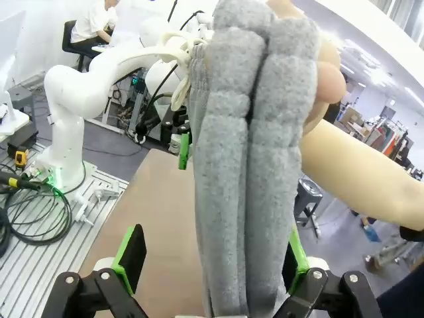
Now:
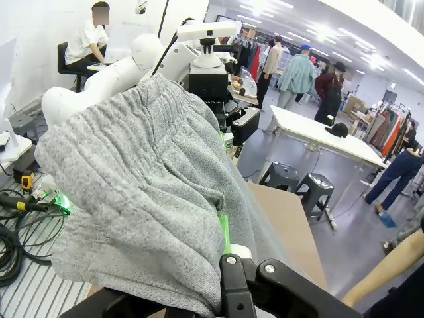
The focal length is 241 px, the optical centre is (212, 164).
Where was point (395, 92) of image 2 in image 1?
[394, 109]
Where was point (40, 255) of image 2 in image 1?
[28, 234]
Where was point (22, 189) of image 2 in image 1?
[15, 164]
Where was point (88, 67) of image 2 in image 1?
[92, 48]
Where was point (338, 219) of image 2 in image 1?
[323, 228]
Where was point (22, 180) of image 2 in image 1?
[16, 156]
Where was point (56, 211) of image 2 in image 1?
[48, 190]
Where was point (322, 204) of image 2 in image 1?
[309, 211]
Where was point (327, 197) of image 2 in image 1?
[315, 204]
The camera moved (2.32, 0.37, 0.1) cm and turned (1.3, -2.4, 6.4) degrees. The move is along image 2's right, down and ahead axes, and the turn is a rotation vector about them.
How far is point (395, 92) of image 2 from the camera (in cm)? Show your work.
Match in image 1: (394, 109)
Lens distortion: too large to triangulate
Depth ~ 489.9 cm
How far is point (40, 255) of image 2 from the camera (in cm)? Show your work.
Match in image 1: (28, 234)
Lens distortion: too large to triangulate
Depth ~ 54.1 cm
